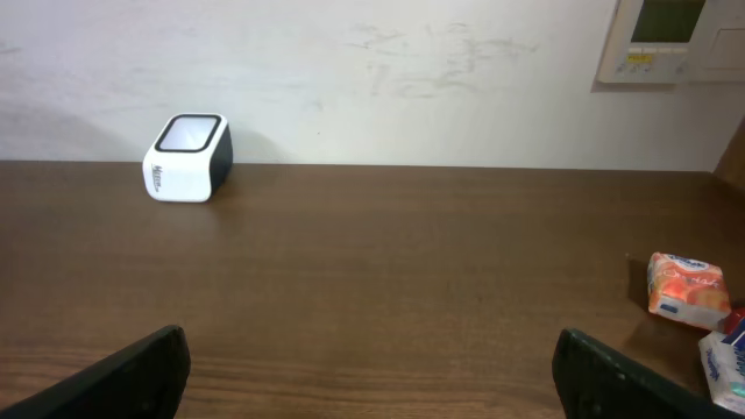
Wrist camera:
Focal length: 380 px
**how far in front of the tool tip is the snack packet at (689, 297), along the approach**
Looks like 18.7 centimetres.

**how much left or right till im lined up with the snack packet at (689, 297)**
Best guess: 27.0 centimetres right.

